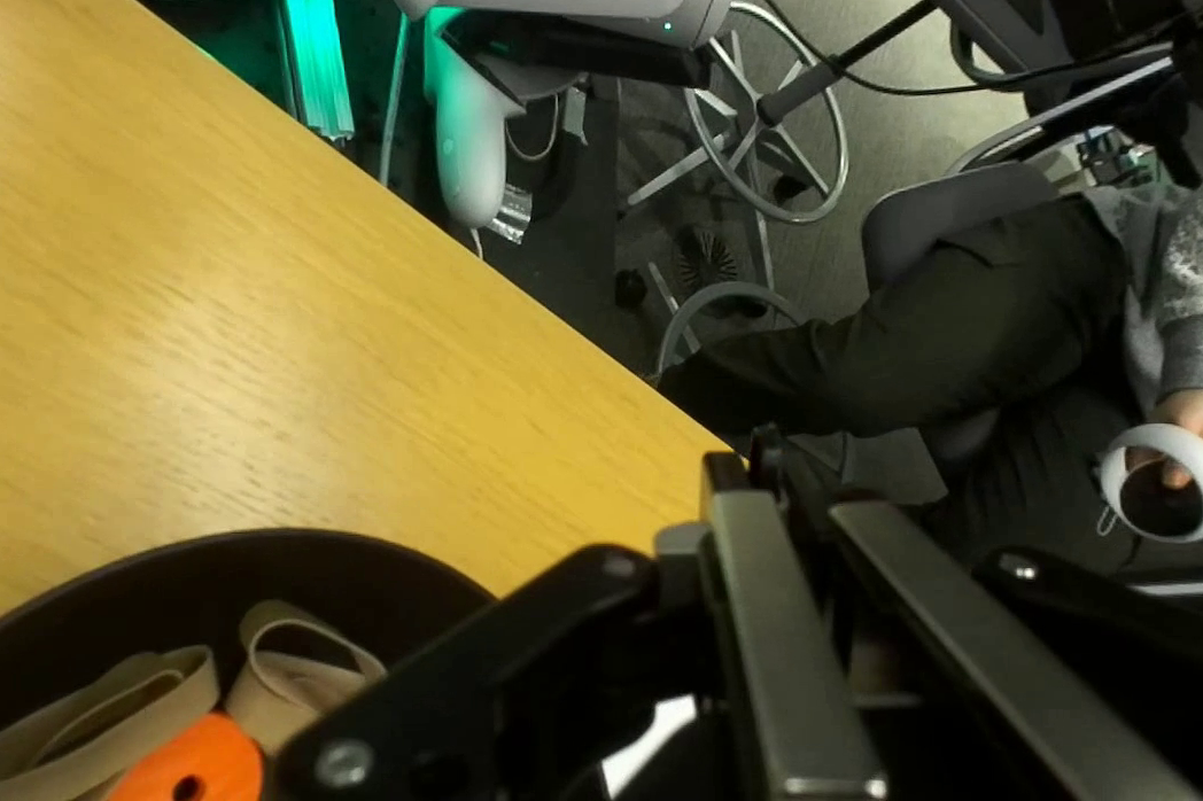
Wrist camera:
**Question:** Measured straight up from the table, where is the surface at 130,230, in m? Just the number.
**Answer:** 0.00

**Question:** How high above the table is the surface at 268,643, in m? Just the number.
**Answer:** 0.03

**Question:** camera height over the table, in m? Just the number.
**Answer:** 0.26

